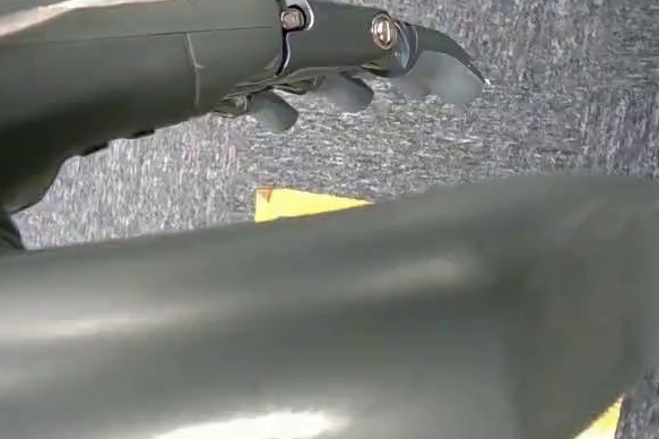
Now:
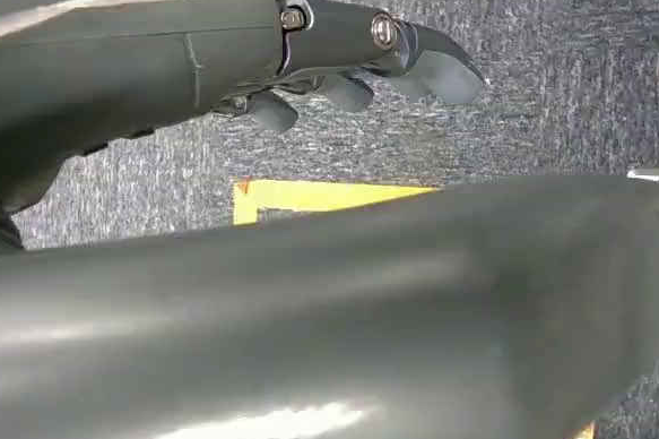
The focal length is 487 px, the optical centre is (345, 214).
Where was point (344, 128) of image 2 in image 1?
[374, 145]
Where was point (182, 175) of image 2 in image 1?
[206, 176]
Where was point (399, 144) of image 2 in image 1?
[429, 167]
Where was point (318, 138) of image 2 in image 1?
[346, 153]
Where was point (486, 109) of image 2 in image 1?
[523, 140]
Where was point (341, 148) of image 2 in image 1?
[369, 166]
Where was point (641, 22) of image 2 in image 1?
out of view
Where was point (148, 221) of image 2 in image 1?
[168, 218]
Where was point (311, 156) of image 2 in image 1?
[338, 171]
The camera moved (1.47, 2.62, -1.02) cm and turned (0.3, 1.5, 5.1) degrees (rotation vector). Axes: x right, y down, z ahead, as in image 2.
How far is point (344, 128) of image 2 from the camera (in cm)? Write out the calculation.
In image 1: (374, 145)
Lens distortion: small
With the camera's turn undone = (374, 145) rotated by (-0.3, -1.5, -5.1) degrees = (355, 146)
Shift in y = 146 − 128 = 18 px
Pixels from centre = 146 − 214 = -68 px
Depth = (focal length × move down − pixels from centre × move ahead) / shift = (487 × 2.62 − (-68) × (-1.02)) / 18 = (1275.94 − 69.36) / 18 = 1206.58 / 18 = 67.0 cm
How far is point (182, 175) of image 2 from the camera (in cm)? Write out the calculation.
In image 1: (206, 176)
Lens distortion: small
With the camera's turn undone = (206, 176) rotated by (-0.3, -1.5, -5.1) degrees = (189, 191)
Shift in y = 191 − 175 = 16 px
Pixels from centre = 191 − 214 = -23 px
Depth = (focal length × move down − pixels from centre × move ahead) / shift = (487 × 2.62 − (-23) × (-1.02)) / 16 = (1275.94 − 23.46) / 16 = 1252.48 / 16 = 78.3 cm
